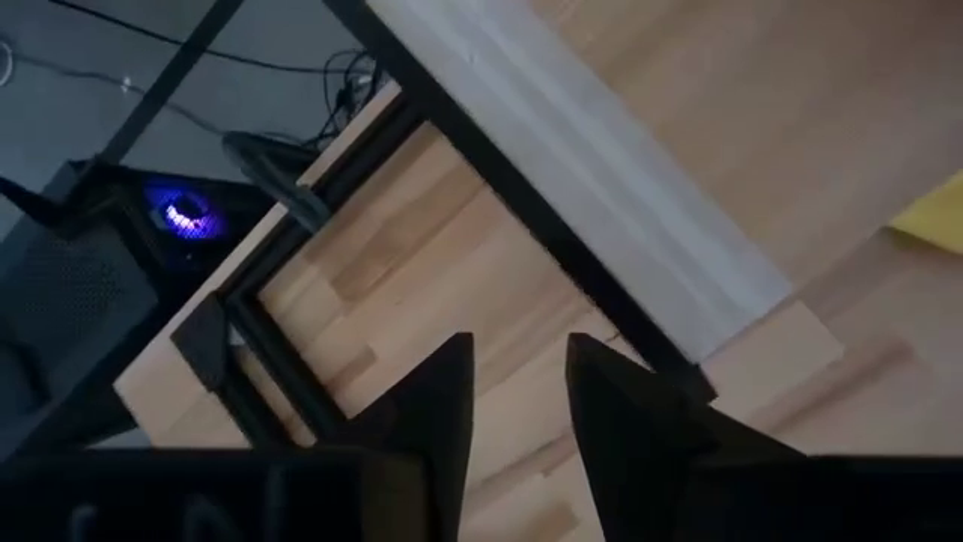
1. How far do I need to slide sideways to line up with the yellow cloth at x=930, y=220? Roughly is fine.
right: 222 millimetres
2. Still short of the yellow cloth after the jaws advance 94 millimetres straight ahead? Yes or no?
yes
